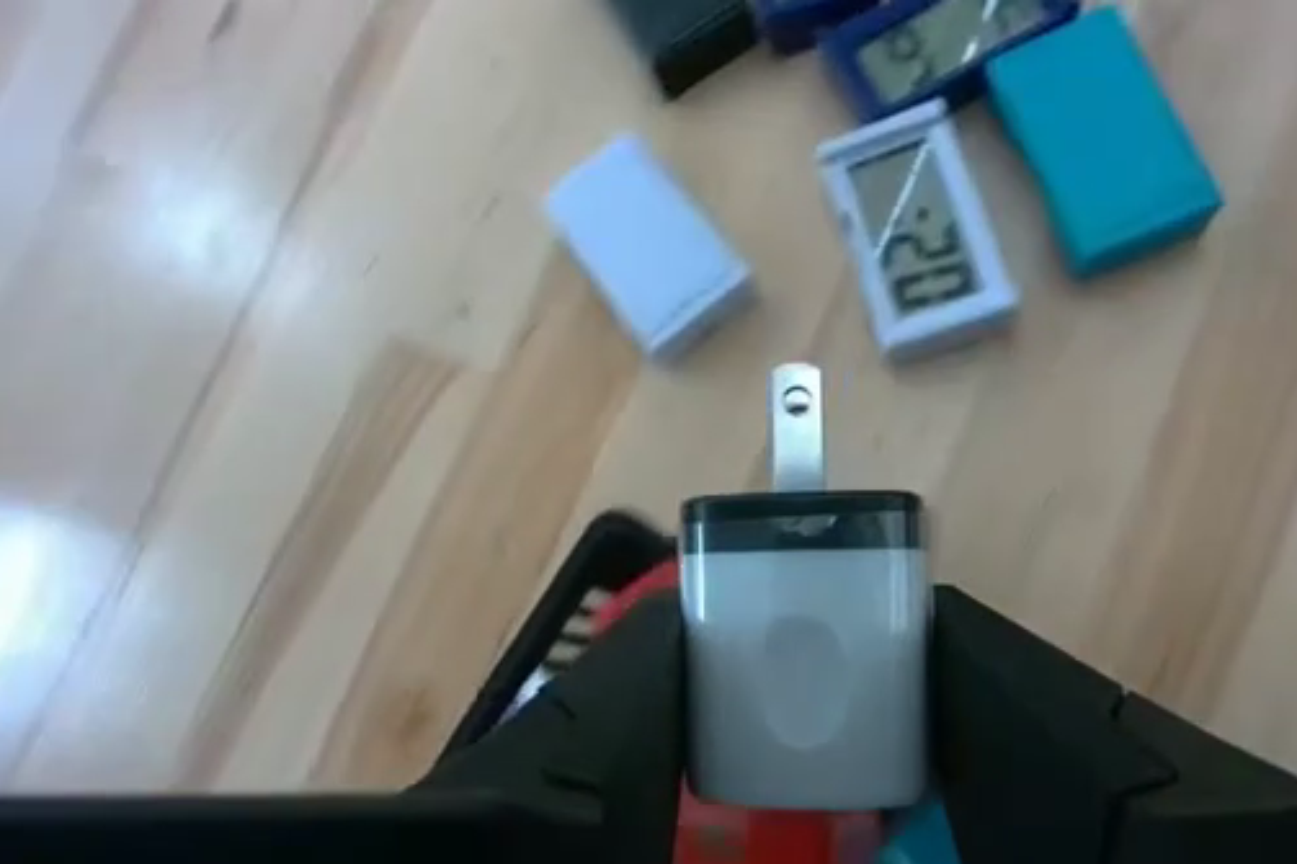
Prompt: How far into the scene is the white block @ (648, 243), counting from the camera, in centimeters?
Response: Maybe 23.1 centimeters.

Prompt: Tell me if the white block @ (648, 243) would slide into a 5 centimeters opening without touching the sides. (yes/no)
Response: Yes.

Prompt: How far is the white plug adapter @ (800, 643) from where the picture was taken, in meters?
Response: Approximately 0.089 meters.

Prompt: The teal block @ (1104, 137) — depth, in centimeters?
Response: The teal block @ (1104, 137) sits about 20.7 centimeters away.

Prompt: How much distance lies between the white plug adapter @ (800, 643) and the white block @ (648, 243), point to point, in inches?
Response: They're about 6.5 inches apart.

